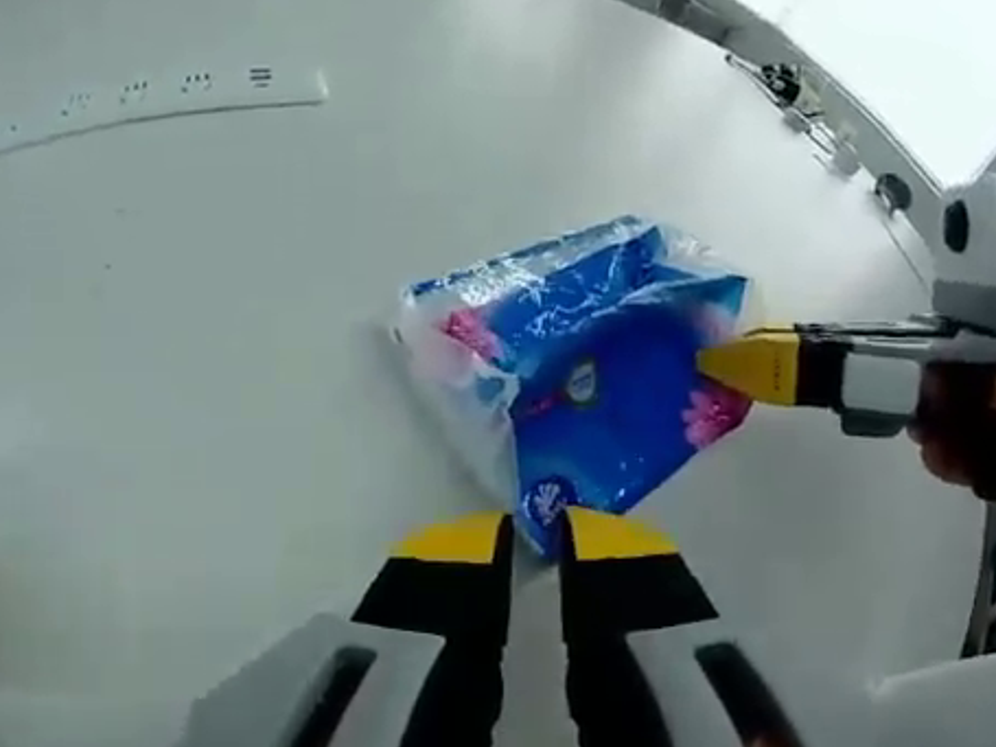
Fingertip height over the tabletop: 2.3 cm.
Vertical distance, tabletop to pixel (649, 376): 1.6 cm.
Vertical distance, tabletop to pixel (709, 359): 2.7 cm.
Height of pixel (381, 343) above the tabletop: 0.0 cm.
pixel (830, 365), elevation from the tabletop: 6.9 cm.
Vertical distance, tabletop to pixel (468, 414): 1.8 cm.
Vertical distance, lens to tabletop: 14.1 cm.
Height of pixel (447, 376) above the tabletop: 1.8 cm.
